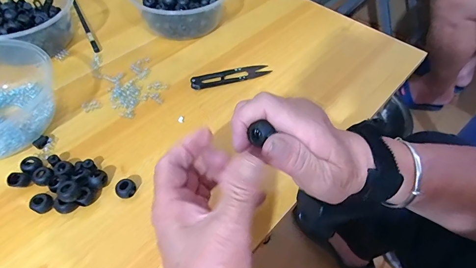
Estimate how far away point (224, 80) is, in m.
0.376
